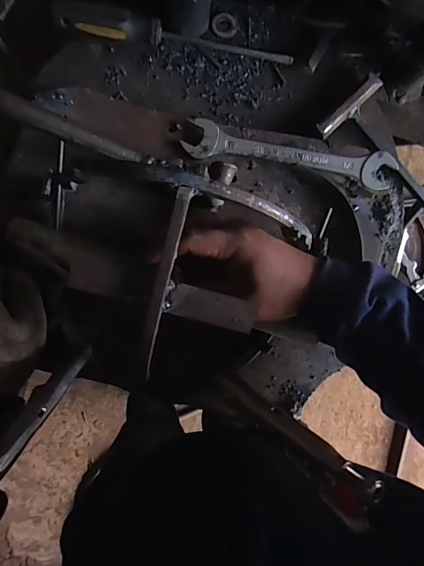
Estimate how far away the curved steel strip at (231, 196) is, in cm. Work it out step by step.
Opposite edges: (151, 165), (312, 240)
Physical size ≈ 13.3 cm
Size in pixels = √((312 − 151)² + (240 − 165)²) = 178 px
Focal length ≈ 390 px
Distance = focal length × physical size / size in pixels = 390 × 13.3 / 178 = 29.1 cm
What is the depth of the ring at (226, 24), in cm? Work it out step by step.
Opposite edges: (224, 12), (224, 39)
Physical size ≈ 2.9 cm
Size in pixels = 39 − 12 = 27 px
Distance = focal length × physical size / size in pixels = 390 × 2.9 / 27 = 41.9 cm
